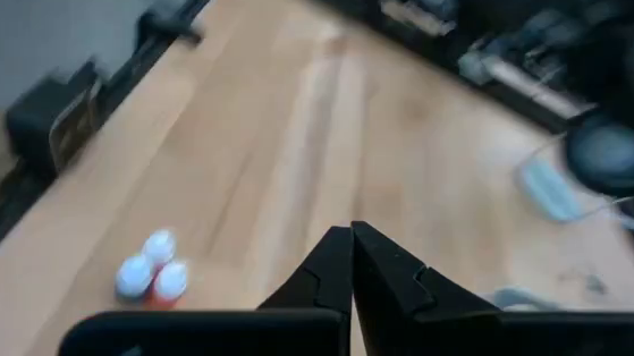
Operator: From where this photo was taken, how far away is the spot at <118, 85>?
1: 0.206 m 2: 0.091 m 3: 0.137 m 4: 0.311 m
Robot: 4
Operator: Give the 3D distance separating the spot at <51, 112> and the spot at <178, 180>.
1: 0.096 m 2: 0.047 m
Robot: 1
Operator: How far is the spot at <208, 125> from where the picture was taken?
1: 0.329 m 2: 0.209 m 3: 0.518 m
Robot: 1
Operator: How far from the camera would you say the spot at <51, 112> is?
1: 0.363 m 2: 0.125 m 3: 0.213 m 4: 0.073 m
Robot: 3
